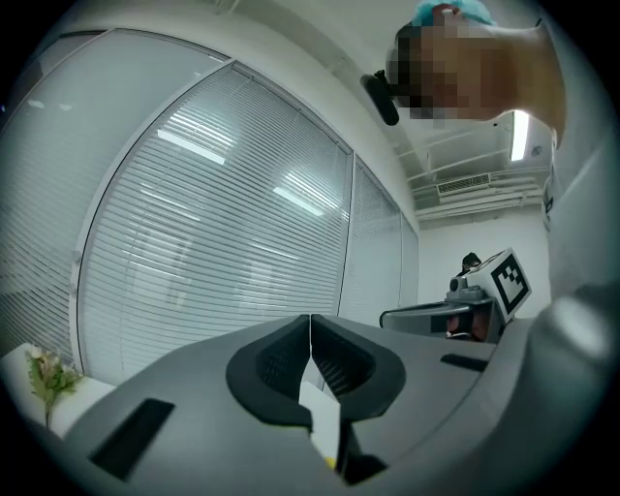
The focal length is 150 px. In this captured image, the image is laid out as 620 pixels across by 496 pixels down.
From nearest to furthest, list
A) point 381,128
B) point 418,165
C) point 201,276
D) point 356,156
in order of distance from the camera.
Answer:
point 201,276
point 356,156
point 381,128
point 418,165

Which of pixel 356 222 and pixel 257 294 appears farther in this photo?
pixel 356 222

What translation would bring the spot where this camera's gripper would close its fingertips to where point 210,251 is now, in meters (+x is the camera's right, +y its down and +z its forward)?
(-0.320, -0.035, 0.297)

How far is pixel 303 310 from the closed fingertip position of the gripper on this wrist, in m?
0.556

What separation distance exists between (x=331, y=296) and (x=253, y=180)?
0.651 m

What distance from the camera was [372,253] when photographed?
1032 millimetres

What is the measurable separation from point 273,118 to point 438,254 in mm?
2822

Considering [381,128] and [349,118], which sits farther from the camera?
[381,128]

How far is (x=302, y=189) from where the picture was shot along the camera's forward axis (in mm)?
671

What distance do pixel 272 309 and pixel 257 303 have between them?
0.068 metres

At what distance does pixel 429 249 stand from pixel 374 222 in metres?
1.822

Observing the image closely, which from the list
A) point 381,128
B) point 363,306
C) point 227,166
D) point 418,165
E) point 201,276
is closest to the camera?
point 201,276

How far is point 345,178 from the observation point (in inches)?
36.20

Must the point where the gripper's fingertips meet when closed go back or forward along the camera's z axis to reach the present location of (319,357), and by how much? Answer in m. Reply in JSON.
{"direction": "back", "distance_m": 0.019}

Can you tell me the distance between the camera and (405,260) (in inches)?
61.56

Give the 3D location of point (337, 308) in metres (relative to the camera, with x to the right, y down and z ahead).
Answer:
(0.149, 0.343, 0.751)

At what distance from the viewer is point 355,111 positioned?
115.6 centimetres

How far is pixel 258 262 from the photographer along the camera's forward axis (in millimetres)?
506

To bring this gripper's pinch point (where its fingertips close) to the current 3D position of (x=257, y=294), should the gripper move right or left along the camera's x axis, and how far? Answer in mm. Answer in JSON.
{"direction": "left", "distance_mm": 197}

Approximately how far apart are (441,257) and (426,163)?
155.3cm

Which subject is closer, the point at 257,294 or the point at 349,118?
the point at 257,294

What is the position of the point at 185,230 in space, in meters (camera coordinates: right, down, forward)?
(-0.374, -0.047, 0.360)

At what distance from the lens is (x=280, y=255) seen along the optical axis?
0.567 m

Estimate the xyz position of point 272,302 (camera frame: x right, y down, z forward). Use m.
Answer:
(-0.142, 0.217, 0.524)

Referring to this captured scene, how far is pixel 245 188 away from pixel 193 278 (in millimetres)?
354

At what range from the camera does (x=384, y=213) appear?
4.158ft

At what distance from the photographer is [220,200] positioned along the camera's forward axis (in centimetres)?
43.5
